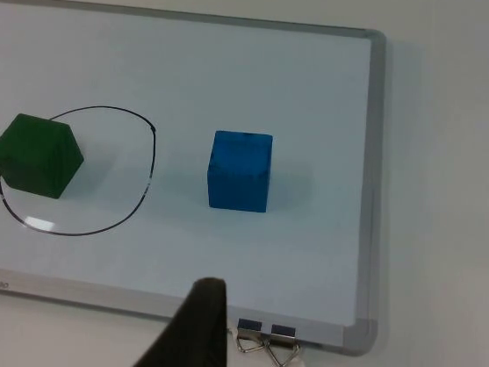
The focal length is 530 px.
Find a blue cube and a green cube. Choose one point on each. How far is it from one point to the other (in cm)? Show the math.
Blue cube: at (240, 170), depth ≈ 43.5 cm
Green cube: at (36, 155), depth ≈ 44.9 cm
Difference in the image plane ≈ 17.0 cm
Depth difference = 44.9 - 43.5 = 1.4 cm
Total distance = √(difference in the image plane² + depth difference²) = √(17.0² + 1.4²) = 17.1 cm
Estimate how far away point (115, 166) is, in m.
0.508
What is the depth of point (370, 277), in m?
0.430
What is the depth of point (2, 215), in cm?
47.3
